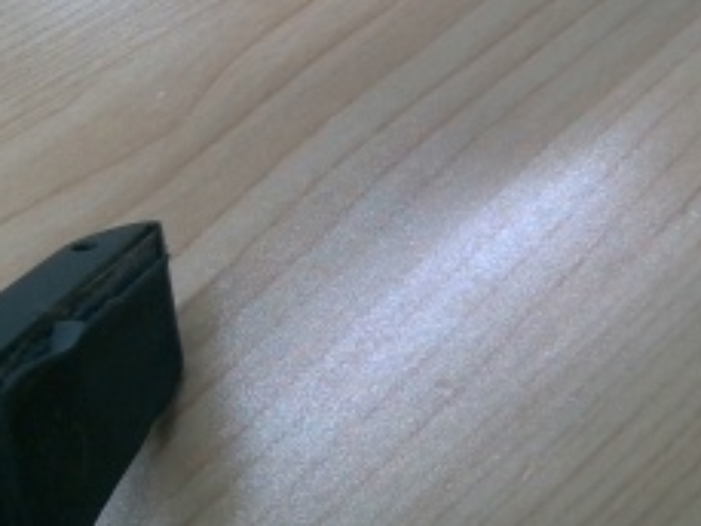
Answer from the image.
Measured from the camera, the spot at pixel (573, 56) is 5 in away.
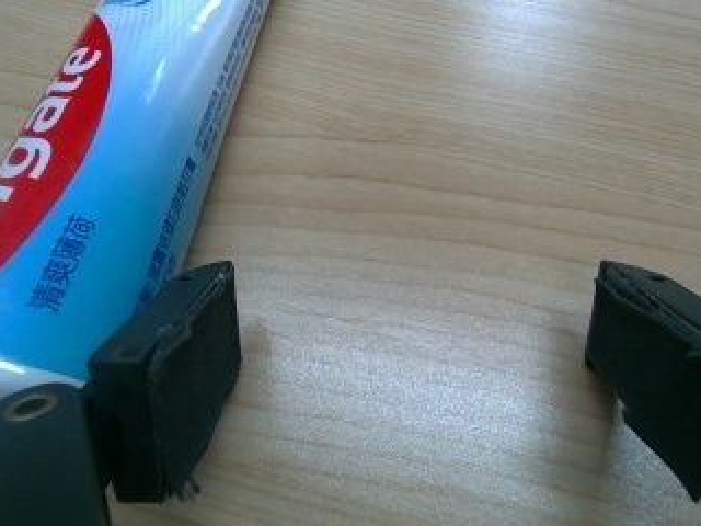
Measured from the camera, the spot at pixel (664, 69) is 6 in away.
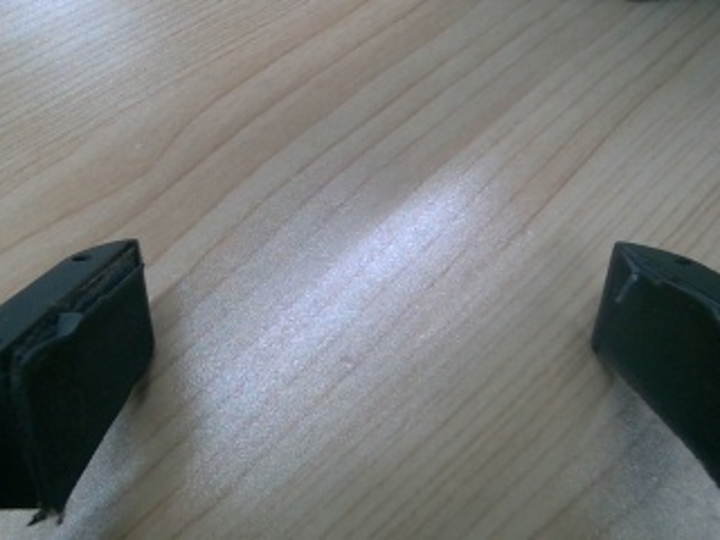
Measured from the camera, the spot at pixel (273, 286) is 4 in away.
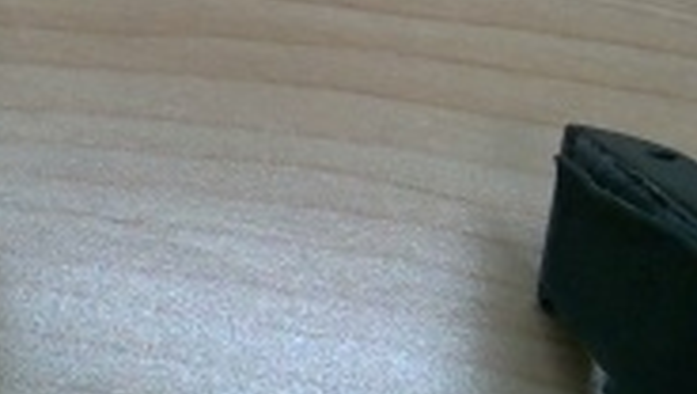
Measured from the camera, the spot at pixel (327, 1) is 5 in away.
